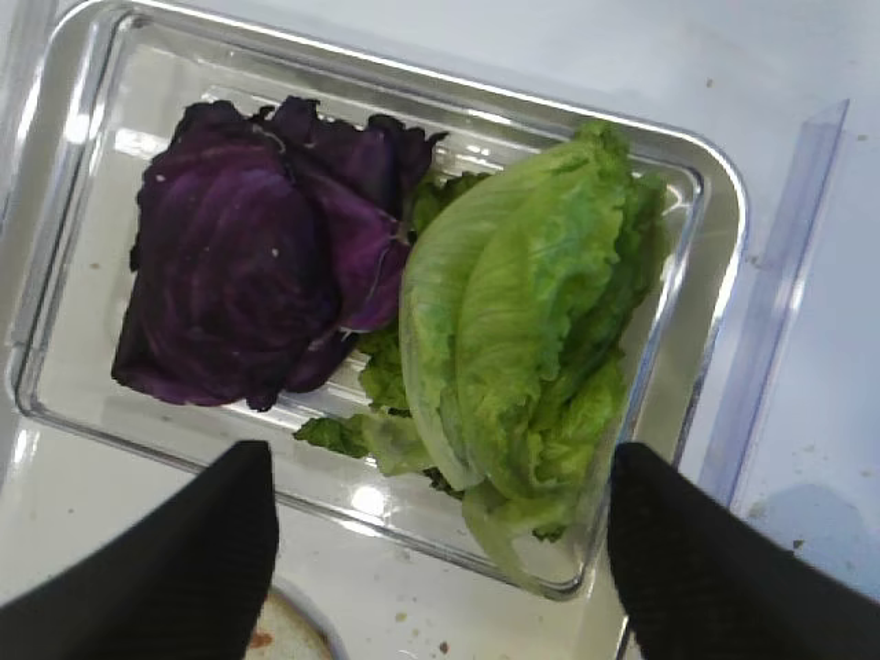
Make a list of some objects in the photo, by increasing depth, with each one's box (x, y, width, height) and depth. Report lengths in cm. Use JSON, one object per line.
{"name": "green lettuce", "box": [455, 133, 175, 365], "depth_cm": 18.1}
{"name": "green lettuce", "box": [400, 124, 226, 366], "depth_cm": 21.2}
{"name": "purple cabbage", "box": [113, 98, 328, 312], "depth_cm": 21.8}
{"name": "clear plastic tray", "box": [7, 0, 738, 598], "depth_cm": 26.7}

